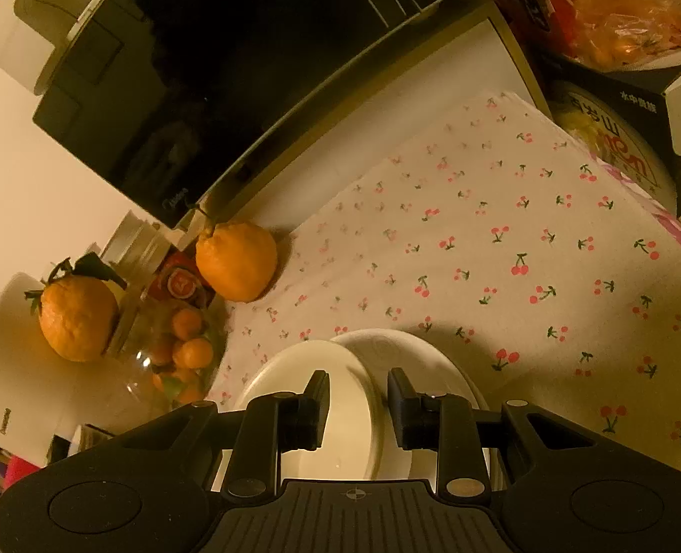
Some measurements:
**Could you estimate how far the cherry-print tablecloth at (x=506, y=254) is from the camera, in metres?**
0.240 metres

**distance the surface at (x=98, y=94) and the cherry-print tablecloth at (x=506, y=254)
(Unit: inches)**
16.1 inches

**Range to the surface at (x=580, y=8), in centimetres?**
34.5 centimetres

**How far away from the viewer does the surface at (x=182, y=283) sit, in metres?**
0.456 metres

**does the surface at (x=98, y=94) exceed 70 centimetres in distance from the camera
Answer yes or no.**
no

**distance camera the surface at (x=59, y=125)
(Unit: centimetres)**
30.3 centimetres

